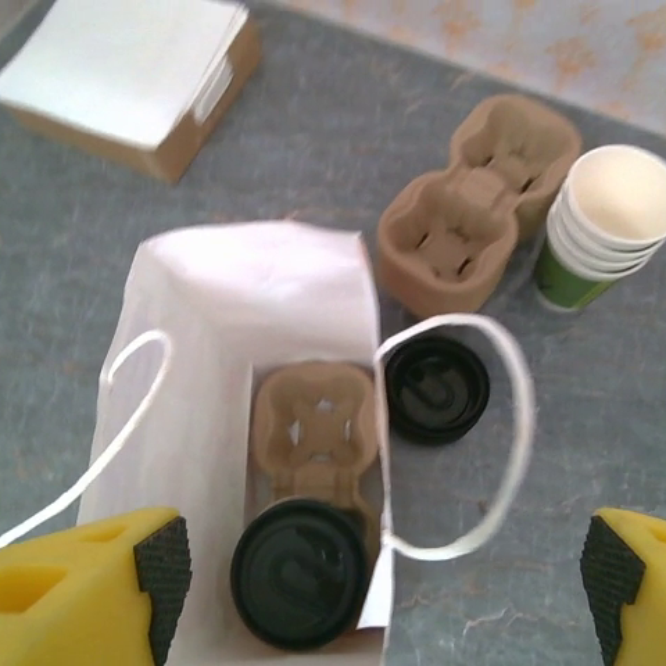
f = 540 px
**Camera's-eye view: which sideways move, right or left, would carry the gripper clear of the brown cardboard carrier at pixel (x=312, y=418)?**
right

**If a horizontal line swept up the image from its bottom edge, which would it touch first, the brown cardboard carrier at pixel (x=312, y=418) or the takeout coffee at pixel (x=299, y=572)?**
the takeout coffee

**If a second camera were placed far out along the first camera's view direction, facing back at it, which object would it see as closer, the brown cardboard carrier at pixel (x=312, y=418) or the takeout coffee at pixel (x=299, y=572)?**
the brown cardboard carrier

